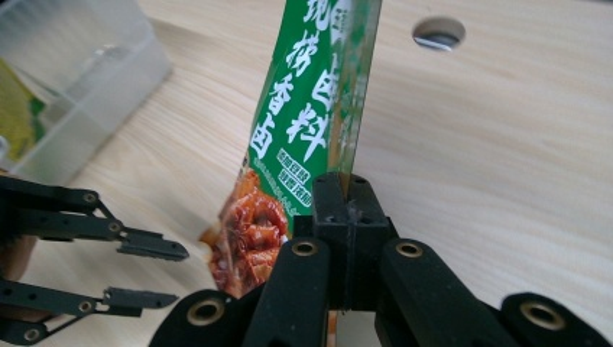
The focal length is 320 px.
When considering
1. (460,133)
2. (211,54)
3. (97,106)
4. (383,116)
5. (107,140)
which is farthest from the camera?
(211,54)

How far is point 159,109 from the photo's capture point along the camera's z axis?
34.0 cm

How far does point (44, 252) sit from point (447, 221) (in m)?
0.345

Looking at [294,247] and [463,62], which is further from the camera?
[463,62]

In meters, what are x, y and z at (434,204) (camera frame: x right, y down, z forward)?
(0.094, 0.023, 0.230)

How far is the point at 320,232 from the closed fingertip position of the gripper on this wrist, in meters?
0.036

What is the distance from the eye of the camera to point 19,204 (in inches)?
6.95

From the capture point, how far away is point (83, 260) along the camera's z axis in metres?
0.270

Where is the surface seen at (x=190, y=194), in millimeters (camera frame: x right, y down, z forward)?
(-103, 18, 279)

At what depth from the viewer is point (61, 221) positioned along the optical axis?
0.176 metres

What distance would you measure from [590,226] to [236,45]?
36.1 cm

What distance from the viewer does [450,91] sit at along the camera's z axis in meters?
0.274

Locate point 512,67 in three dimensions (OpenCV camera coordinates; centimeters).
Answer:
(18.0, -9.3, 27.3)

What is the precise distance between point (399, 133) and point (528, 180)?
98 millimetres

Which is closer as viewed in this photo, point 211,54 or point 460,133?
point 460,133

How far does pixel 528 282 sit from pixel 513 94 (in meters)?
0.153

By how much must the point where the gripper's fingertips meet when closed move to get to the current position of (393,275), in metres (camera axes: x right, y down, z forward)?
(0.009, 0.014, -0.048)

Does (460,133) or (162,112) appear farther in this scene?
(162,112)

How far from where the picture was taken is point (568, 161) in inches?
8.81

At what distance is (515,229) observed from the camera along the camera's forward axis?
210 millimetres

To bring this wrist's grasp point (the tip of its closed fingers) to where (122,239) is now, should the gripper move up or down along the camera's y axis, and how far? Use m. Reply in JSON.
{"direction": "down", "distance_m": 0.034}

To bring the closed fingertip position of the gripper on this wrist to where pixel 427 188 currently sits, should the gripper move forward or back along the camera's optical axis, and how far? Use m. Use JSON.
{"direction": "forward", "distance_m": 0.124}

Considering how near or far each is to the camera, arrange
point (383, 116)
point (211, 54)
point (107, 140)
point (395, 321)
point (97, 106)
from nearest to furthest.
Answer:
point (395, 321), point (383, 116), point (97, 106), point (107, 140), point (211, 54)

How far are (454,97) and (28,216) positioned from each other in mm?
309

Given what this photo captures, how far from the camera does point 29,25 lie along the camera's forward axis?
0.343 meters

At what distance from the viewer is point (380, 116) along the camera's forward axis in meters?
0.277

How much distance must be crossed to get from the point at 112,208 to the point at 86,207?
0.366ft
